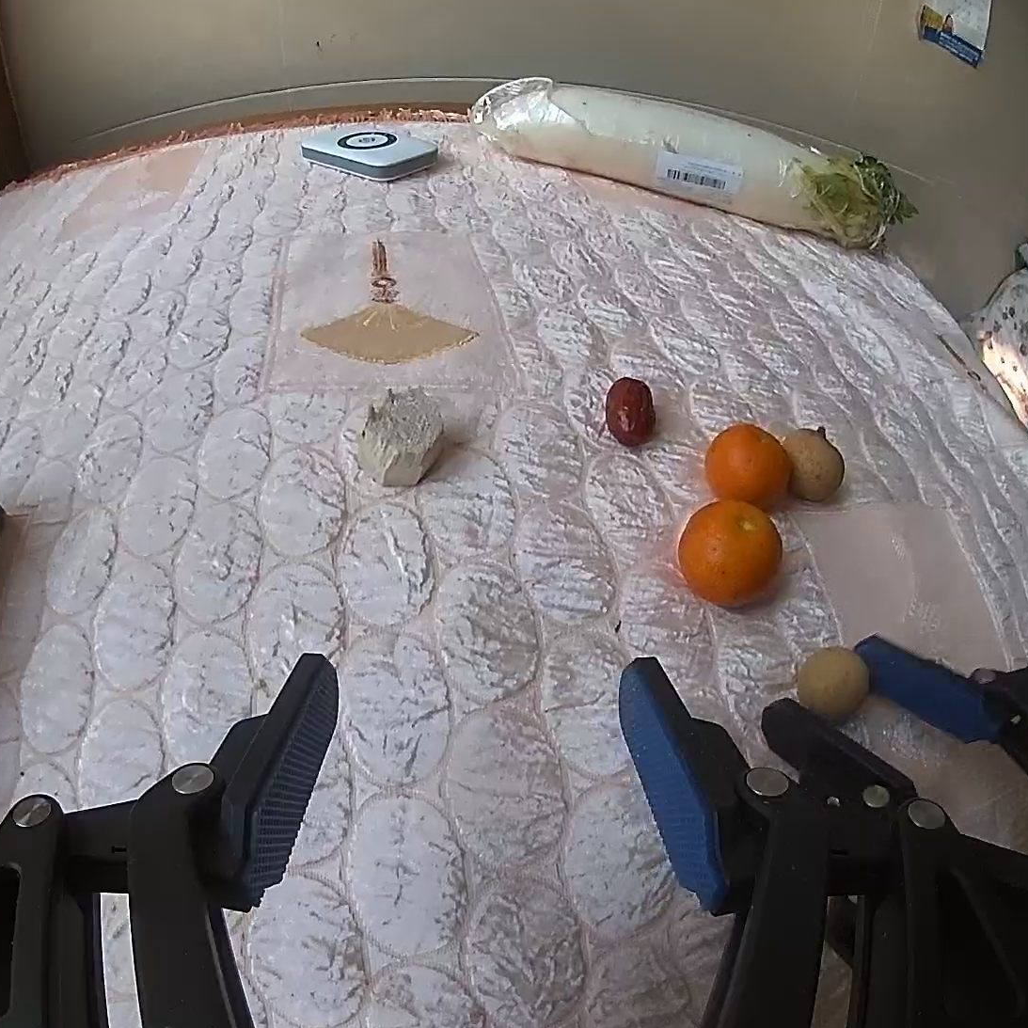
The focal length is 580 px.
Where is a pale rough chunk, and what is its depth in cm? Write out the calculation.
Position in the image: (397, 449)
Endpoints: (399, 391), (399, 486)
Apparent size = 486 - 391 = 95 px
Real size ~ 3.3 cm
Depth = focal length * real size / apparent size = 580 * 3.3 / 95 = 20.1 cm
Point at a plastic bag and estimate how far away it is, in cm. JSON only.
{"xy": [648, 143], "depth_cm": 31.1}
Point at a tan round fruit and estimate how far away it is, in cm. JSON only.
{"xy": [830, 678], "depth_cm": 14.7}
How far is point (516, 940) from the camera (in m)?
0.12
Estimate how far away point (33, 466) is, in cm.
19.1
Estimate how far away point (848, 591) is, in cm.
18.4
